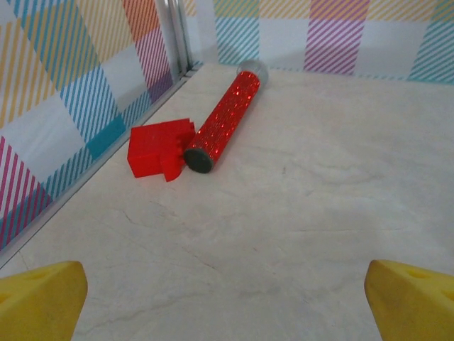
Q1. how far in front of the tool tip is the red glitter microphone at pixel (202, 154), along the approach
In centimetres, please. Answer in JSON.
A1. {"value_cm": 21.7}

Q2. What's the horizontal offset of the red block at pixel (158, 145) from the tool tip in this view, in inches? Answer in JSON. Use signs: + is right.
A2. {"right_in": -3.0}

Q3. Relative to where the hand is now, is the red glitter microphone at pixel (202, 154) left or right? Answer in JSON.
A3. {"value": "left"}

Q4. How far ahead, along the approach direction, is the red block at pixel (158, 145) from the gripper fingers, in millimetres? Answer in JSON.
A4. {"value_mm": 238}

